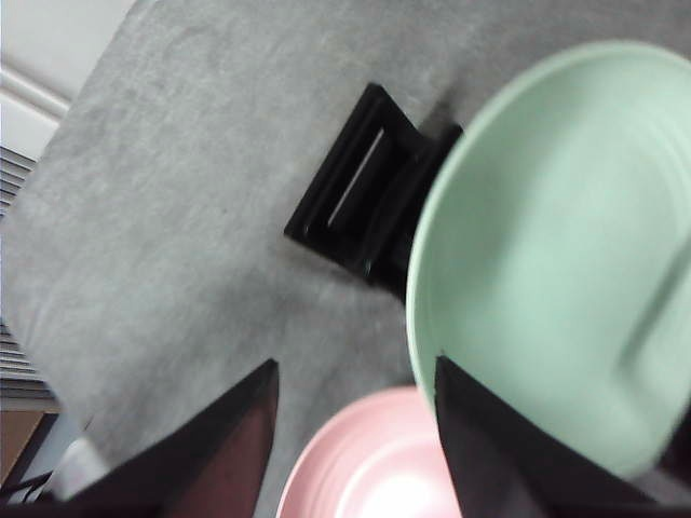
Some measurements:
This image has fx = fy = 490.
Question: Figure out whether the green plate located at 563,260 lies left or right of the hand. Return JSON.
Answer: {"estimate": "right"}

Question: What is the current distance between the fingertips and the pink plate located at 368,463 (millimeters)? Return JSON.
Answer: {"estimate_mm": 234}

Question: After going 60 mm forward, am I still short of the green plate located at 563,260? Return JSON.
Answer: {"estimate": true}

